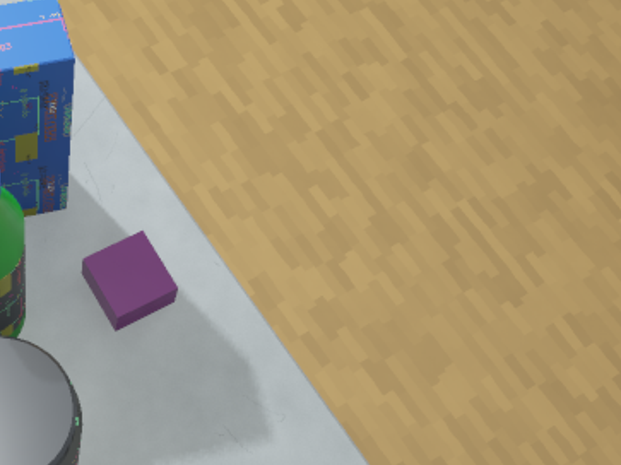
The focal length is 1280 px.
### Length of the straight line joining the spot at (319, 327) and the spot at (425, 96), in feet? Number only.
1.3

### need distance the spot at (122, 264) to the spot at (93, 445)
Give it in feet. Number only.
0.3

### Let me know the depth of the spot at (459, 65). Give it in feet. Number only.
6.0

### Distance of the spot at (93, 445) from the lens, in feet? Number only.
2.3

### Give the depth of the spot at (122, 264) relative to the camera. Give it in feet. Number only.
2.4

### Please report the distance between the lens and the spot at (425, 96). Give it in feet. Number only.
5.9

### Can you measure the spot at (459, 65) to the spot at (380, 311), in feet? Number only.
1.3

### I want to know how far the spot at (380, 311) is from the camera. Give it in feet. Number only.
5.4

